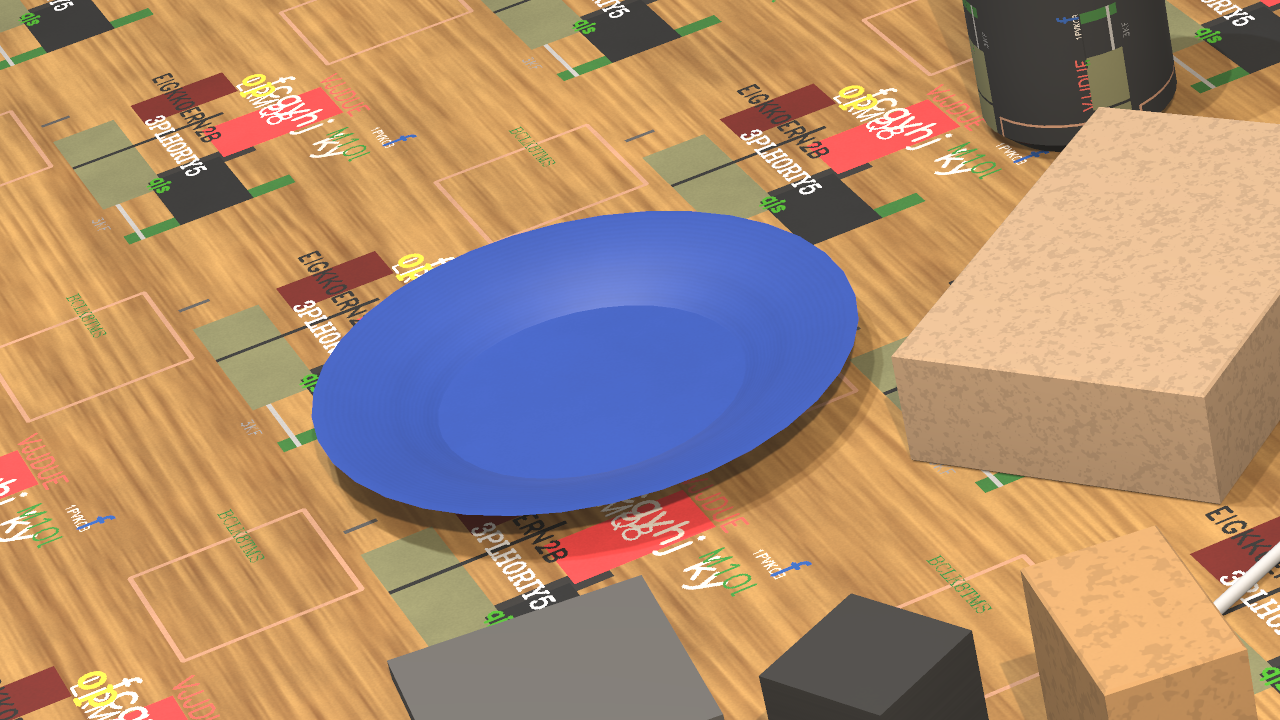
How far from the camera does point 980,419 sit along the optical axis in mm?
1321

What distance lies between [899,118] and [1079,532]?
0.267 m

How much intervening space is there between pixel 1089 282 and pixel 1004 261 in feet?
0.103

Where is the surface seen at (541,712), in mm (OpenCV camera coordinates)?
(-28, 99, 1260)

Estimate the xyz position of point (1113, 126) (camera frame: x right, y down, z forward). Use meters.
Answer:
(0.149, -0.073, 1.414)

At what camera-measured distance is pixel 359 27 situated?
166.3cm

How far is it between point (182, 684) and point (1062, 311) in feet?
0.922

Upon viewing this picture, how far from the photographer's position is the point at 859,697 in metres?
1.178

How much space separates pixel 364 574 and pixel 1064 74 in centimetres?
29.3

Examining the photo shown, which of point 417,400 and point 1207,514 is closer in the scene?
point 1207,514

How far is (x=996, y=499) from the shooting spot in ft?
4.326

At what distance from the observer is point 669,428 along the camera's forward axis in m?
1.379

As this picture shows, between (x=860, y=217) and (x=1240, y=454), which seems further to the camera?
(x=860, y=217)

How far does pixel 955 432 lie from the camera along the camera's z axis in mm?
1329

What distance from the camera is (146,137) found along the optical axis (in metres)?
1.621

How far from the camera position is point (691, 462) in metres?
1.342

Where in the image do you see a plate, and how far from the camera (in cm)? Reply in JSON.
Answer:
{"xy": [584, 363], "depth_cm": 142.1}

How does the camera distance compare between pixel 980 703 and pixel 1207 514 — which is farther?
pixel 1207 514
